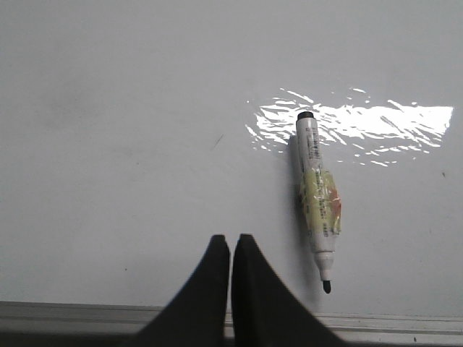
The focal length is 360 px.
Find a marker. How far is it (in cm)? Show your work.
Pixel: (317, 199)
Edge pixels: (302, 113), (332, 255)
Size in the image = sqrt((332 - 302)^2 + (255 - 113)^2) = 145 px
Real size: about 10.6 cm
Depth = focal length * real size / size in the image = 360 * 10.6 / 145 = 26.3 cm
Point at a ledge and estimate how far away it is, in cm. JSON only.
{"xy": [73, 313], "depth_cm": 23.7}
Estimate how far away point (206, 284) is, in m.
0.08
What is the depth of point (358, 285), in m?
0.25
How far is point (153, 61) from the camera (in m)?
0.32
